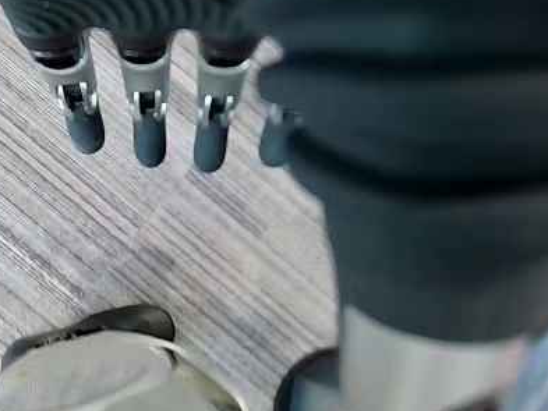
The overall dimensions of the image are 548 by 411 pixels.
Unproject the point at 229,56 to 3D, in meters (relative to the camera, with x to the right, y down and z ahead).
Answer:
(-0.013, -0.042, 0.124)

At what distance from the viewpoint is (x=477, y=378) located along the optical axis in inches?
3.32

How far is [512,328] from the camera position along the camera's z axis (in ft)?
0.258

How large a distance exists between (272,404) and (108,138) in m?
0.335

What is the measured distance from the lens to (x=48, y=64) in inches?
5.21

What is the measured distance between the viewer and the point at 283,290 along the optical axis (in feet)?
1.596

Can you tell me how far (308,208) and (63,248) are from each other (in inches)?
10.75

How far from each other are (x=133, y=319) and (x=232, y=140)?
0.224m

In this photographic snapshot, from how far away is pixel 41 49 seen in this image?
121mm

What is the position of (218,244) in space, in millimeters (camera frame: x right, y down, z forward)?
(-61, 43, 470)

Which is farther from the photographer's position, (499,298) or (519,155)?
(499,298)

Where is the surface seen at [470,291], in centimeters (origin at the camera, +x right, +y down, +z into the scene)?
(3.0, 1.4, 7.3)

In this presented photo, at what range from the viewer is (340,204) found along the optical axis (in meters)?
0.064

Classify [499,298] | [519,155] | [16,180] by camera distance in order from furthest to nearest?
[16,180]
[499,298]
[519,155]

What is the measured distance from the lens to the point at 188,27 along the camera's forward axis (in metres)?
0.085

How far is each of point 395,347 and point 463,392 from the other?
17mm

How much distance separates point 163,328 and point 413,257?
1.297 ft

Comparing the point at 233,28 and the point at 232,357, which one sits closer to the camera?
the point at 233,28

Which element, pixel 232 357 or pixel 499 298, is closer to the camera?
pixel 499 298

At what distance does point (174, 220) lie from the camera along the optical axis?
460 mm

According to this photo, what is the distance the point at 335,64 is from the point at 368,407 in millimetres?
73

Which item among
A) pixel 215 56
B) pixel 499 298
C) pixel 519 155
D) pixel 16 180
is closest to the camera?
pixel 519 155

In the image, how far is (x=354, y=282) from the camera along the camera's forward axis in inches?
3.10
